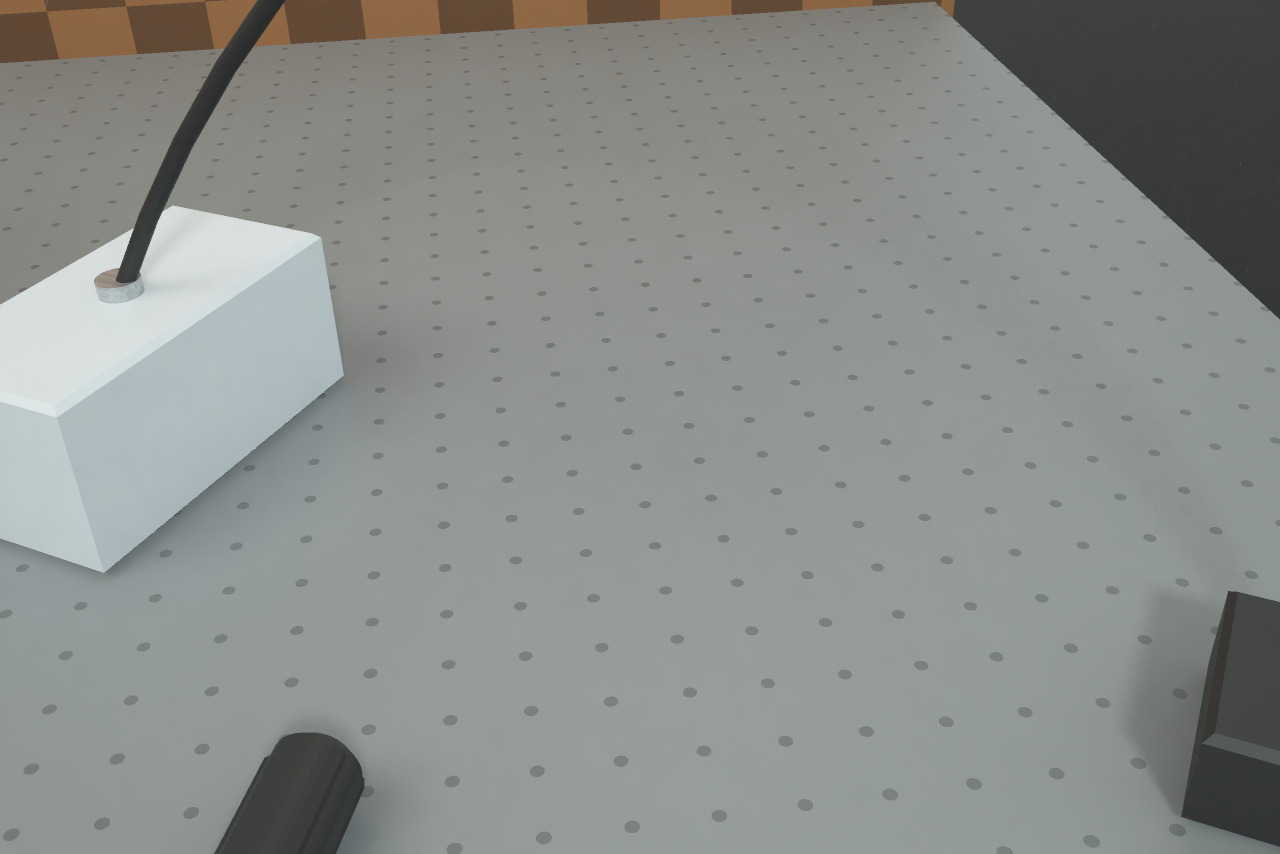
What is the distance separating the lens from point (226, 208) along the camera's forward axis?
1.942ft

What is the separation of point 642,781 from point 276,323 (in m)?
0.196

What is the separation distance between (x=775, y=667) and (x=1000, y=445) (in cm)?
12.4

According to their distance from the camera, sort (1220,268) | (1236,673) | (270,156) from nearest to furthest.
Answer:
(1236,673) < (1220,268) < (270,156)

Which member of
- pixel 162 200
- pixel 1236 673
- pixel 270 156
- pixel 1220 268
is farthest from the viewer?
pixel 270 156

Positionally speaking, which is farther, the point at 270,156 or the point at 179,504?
the point at 270,156

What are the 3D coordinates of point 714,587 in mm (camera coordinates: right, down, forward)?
(20, 44, 376)

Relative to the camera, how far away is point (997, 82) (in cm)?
69.8

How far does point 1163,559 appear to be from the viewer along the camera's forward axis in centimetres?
38.2

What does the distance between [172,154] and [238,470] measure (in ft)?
0.338

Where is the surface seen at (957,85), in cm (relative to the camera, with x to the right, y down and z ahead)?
(16.0, -17.2, 69.6)

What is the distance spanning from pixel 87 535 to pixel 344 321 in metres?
0.151

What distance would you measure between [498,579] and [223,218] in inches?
6.38

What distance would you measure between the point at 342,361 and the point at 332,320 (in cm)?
2.8

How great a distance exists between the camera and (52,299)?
40.6cm

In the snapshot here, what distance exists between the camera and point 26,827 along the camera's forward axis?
312mm

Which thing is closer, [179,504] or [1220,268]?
[179,504]

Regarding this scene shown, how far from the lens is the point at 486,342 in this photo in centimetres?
49.1

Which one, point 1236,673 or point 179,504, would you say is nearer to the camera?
point 1236,673

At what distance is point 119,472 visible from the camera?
38.1 centimetres

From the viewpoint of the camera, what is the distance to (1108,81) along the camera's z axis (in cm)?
278.0

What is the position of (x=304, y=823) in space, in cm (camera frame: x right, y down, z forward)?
(-6.9, 8.2, 28.5)

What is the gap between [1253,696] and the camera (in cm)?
30.0
